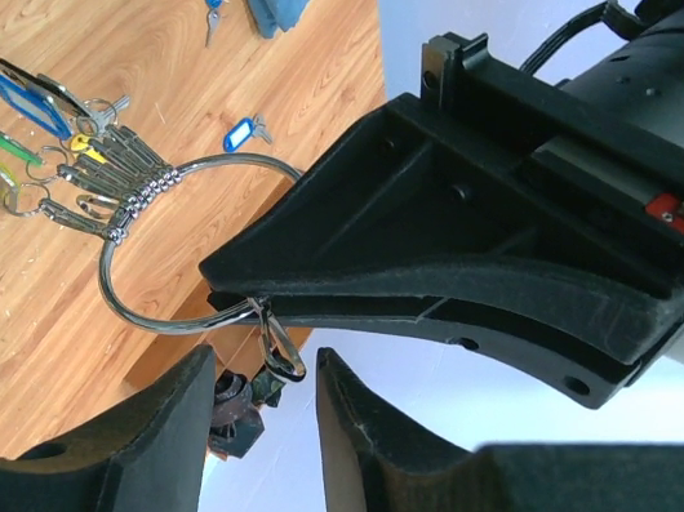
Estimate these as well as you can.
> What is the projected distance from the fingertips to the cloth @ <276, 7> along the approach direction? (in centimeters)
Roughly 42.8 cm.
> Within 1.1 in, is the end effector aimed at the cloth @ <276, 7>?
No
